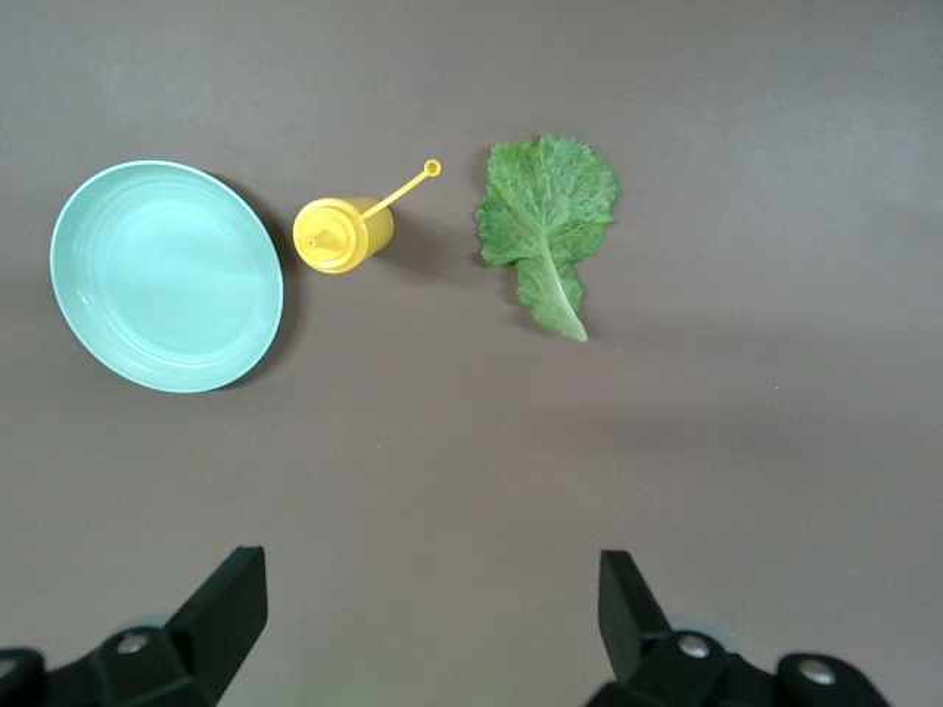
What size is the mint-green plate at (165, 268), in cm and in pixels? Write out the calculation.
True size ~ 20.0 cm
Edge pixels: (79, 188), (254, 363)
Apparent size = sqrt((254 - 79)**2 + (363 - 188)**2) = 247 px
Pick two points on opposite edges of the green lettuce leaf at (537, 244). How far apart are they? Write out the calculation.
True size ~ 13.8 cm
Edge pixels: (524, 303), (563, 138)
Apparent size = sqrt((563 - 524)**2 + (303 - 138)**2) = 170 px
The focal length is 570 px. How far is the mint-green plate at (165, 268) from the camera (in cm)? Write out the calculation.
Depth = focal length * true size / apparent size = 570 * 20.0 / 247 = 46.2 cm
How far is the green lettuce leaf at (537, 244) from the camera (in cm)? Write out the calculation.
Depth = focal length * true size / apparent size = 570 * 13.8 / 170 = 46.3 cm
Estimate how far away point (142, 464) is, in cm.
55.5
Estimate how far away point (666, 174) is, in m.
0.476
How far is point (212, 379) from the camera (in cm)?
50.8
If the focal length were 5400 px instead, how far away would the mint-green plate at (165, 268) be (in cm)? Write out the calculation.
Depth = focal length * true size / apparent size = 5400 * 20.0 / 247 = 437.2 cm
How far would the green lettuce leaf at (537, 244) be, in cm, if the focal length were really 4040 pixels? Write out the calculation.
Depth = focal length * true size / apparent size = 4040 * 13.8 / 170 = 328.0 cm
